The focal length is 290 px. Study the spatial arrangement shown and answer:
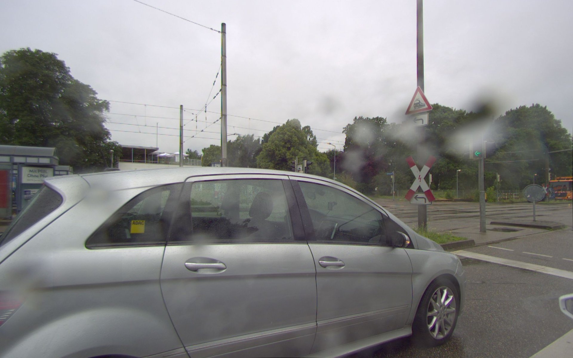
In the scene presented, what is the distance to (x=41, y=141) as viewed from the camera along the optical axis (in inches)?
1513

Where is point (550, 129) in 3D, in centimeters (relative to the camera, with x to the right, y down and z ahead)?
(6246, -1179, 7001)

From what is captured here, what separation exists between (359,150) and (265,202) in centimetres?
5758

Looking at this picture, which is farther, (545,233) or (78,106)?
(78,106)

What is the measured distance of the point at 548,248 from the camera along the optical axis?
6.71 m

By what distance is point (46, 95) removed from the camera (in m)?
38.2

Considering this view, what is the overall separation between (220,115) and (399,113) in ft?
36.0

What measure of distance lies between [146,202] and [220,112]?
15.8m

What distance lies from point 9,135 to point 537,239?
49.0 metres

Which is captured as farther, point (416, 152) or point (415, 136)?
point (416, 152)

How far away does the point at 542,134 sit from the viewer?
230 ft

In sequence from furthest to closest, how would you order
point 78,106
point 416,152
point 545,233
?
point 416,152 → point 78,106 → point 545,233

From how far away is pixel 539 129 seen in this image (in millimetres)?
69615

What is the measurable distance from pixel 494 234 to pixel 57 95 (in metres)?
49.9

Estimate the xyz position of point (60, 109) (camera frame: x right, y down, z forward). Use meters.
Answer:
(-29.28, -8.82, 37.70)

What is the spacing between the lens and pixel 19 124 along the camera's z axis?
3530 cm

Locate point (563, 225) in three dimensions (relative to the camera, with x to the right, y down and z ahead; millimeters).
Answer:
(9564, 1497, 10235)

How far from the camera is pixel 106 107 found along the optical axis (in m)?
53.2

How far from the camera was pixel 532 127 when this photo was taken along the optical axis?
6945 cm

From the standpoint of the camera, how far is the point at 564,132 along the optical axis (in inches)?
2739

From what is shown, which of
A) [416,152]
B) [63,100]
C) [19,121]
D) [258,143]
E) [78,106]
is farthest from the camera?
[258,143]

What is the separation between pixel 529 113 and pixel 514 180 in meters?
19.4

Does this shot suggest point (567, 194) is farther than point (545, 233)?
Yes
